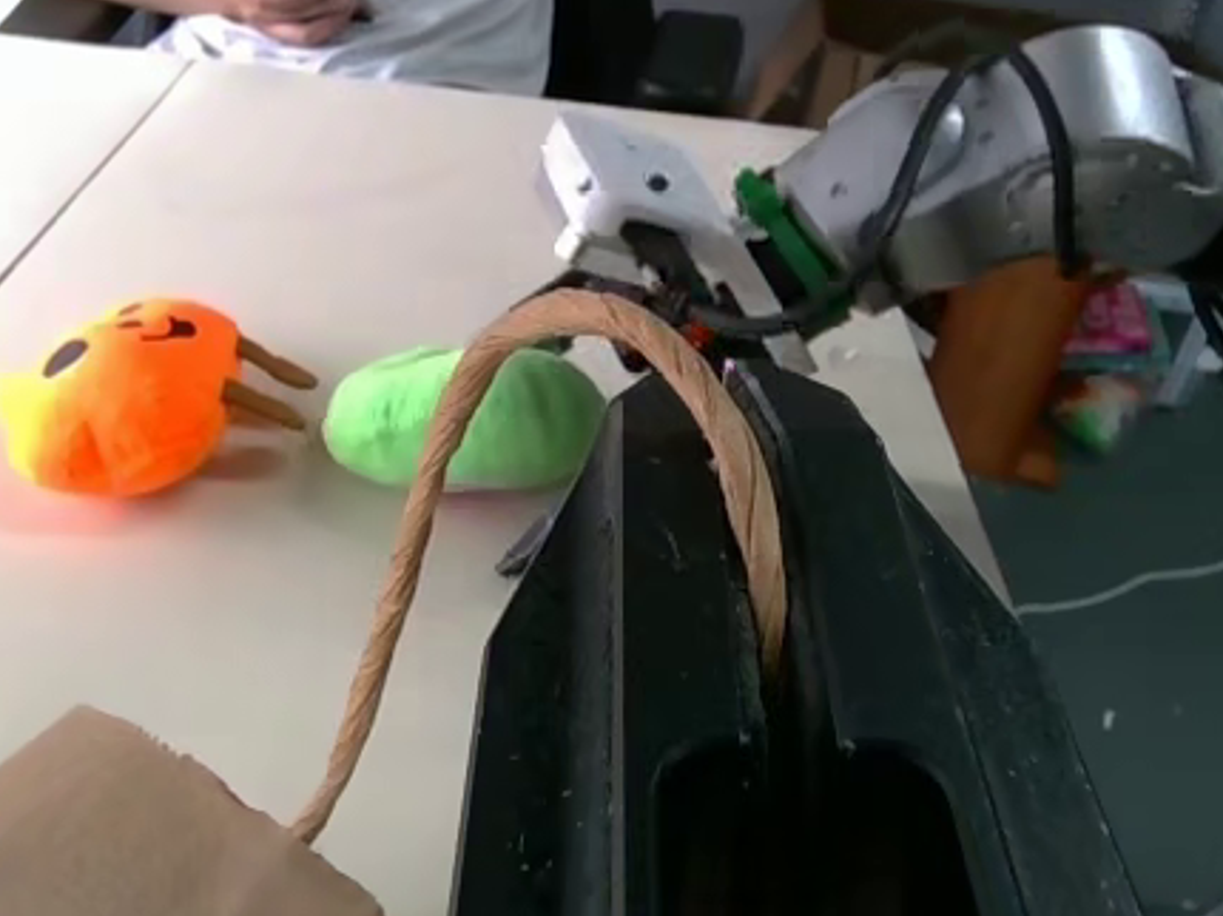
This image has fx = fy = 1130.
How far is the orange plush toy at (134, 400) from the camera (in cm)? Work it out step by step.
Physical span ≈ 8.5 cm
Opposite edges: (8, 456), (256, 348)
Span in the image = √((256 - 8)² + (456 - 348)²) = 270 px
Depth = focal length × physical span / span in the image = 1130 × 8.5 / 270 = 35.6 cm
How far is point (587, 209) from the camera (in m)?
0.319
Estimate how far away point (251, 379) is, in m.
0.411
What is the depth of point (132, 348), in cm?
35.0
